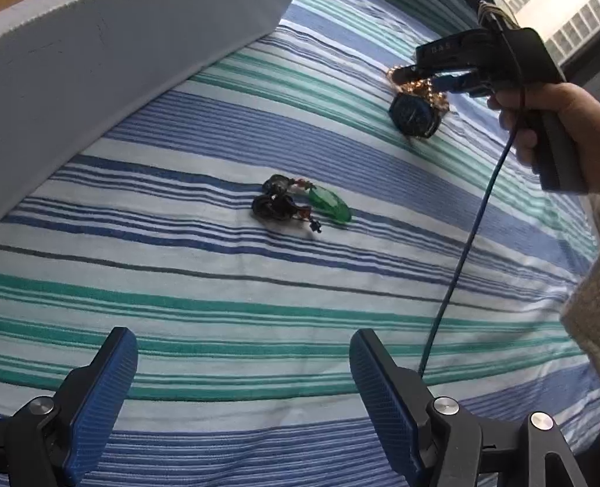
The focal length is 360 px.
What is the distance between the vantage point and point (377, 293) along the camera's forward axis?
228mm

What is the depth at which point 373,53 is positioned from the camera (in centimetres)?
38.2

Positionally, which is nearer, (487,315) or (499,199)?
(487,315)

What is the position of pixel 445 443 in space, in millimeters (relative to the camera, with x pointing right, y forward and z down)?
(35, 67, 44)

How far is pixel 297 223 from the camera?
0.713 feet

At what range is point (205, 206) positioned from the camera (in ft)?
0.62

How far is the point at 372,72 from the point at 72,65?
0.32 meters

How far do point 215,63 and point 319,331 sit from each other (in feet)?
0.67

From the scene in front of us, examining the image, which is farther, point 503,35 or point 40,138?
point 503,35

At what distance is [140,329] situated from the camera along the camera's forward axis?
0.483 ft

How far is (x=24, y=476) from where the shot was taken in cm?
4.2

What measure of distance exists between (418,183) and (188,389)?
0.25 meters

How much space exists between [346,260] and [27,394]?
191 millimetres

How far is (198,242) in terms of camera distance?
7.05 inches

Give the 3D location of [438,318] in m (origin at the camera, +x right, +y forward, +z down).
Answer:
(0.105, 0.250, 0.055)

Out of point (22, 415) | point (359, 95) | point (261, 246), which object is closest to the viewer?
point (22, 415)

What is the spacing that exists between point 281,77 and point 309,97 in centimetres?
2.9

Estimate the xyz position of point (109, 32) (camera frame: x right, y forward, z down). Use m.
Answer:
(-0.075, 0.113, -0.088)

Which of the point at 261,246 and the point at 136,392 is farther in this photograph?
the point at 261,246

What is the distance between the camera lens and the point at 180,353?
15.2cm

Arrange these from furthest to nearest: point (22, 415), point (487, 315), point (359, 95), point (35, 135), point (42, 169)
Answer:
point (359, 95)
point (487, 315)
point (42, 169)
point (35, 135)
point (22, 415)

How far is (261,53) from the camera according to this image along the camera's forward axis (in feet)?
0.90

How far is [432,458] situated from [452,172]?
334 millimetres
